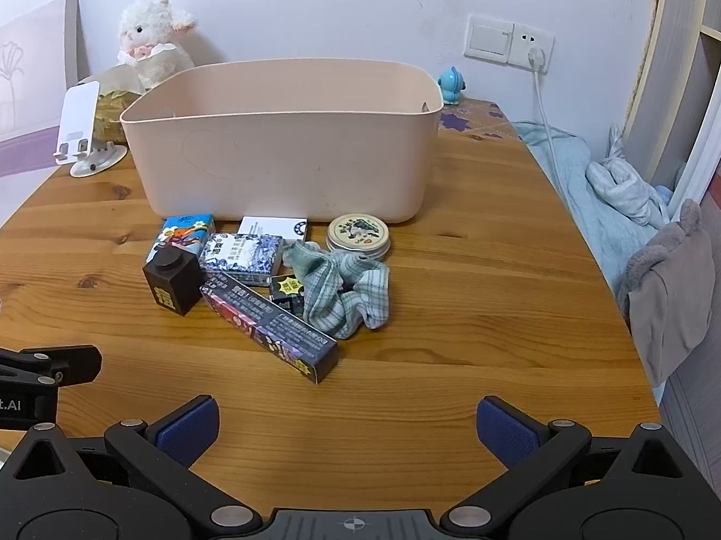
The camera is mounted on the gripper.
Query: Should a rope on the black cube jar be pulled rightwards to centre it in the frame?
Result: yes
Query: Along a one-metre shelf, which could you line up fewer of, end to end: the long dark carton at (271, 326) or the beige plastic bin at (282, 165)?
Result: the beige plastic bin
